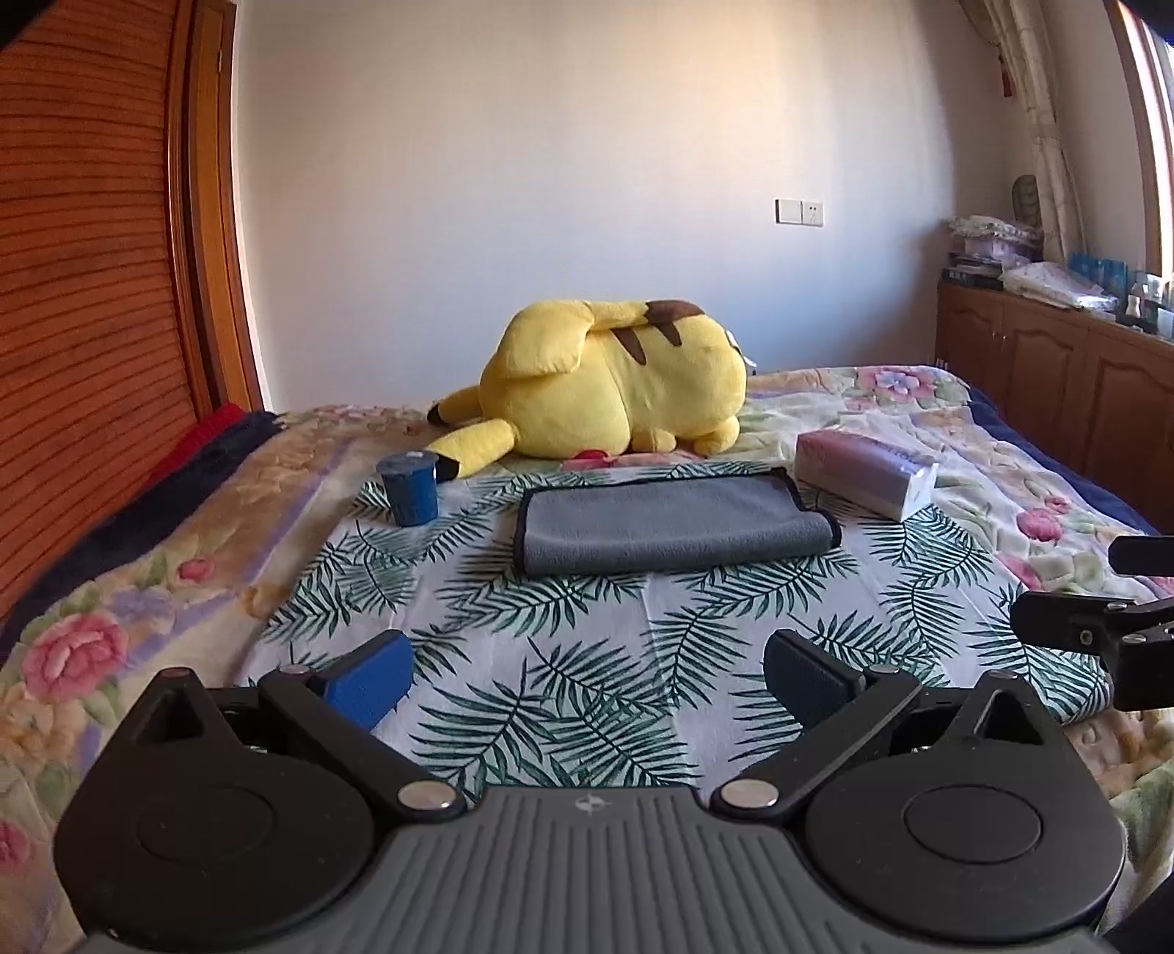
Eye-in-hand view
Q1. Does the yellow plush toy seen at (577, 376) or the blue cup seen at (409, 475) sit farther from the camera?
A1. the yellow plush toy

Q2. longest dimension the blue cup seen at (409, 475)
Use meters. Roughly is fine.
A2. 0.08 m

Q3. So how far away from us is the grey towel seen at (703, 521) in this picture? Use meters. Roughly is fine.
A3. 0.50 m

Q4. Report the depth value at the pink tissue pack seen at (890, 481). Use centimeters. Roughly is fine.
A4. 50 cm

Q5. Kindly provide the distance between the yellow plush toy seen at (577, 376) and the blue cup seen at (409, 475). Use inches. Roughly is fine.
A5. 11 in

